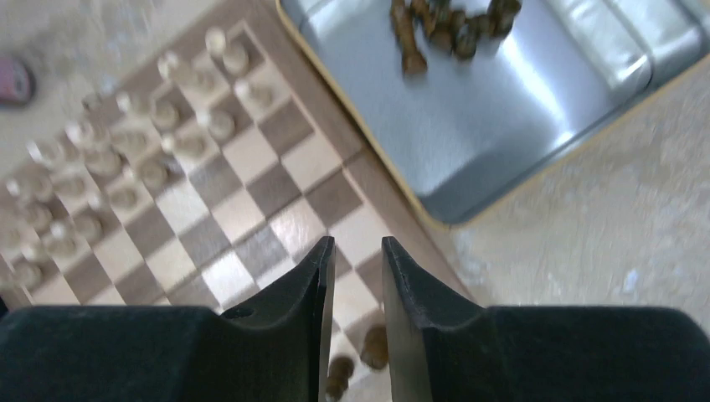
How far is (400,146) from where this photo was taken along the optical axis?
25.4 cm

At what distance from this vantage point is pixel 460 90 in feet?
0.821

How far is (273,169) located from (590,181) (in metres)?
0.214

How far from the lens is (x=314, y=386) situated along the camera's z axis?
8.9 cm

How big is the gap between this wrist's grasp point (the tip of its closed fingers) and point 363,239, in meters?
0.088

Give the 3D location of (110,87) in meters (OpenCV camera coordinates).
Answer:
(-0.199, -0.095, 0.285)

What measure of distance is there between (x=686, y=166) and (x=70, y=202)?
1.405 ft

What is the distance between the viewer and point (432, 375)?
0.055 meters

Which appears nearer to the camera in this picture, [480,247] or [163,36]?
[480,247]

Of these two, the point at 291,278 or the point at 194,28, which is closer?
the point at 291,278

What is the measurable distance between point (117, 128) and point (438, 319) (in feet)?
0.905

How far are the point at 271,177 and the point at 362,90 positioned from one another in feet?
0.291

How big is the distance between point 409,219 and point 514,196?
3.08 inches

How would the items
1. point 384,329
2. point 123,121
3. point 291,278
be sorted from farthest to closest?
point 123,121 → point 384,329 → point 291,278

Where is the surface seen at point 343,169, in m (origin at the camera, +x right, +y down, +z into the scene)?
(-0.012, -0.024, 0.237)

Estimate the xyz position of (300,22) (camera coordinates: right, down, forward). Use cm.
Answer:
(-4.4, -13.2, 25.9)

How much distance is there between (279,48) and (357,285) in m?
0.165

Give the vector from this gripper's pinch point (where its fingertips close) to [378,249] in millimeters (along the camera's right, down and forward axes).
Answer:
(13, 13, 86)

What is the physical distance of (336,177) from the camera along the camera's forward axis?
238mm

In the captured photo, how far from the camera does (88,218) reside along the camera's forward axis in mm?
254

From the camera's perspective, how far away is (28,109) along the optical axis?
0.961 ft

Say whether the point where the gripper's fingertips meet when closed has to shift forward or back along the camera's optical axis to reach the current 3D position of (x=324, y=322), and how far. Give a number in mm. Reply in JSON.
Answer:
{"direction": "back", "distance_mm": 39}

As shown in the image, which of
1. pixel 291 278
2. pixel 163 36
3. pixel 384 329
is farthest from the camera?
pixel 163 36

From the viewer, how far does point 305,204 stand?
0.791ft

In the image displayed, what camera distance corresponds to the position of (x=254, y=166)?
24.5 centimetres

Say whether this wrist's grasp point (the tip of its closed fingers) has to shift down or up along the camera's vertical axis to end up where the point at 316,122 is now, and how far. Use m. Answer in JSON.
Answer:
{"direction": "up", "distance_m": 0.071}

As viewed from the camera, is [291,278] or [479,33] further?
[479,33]
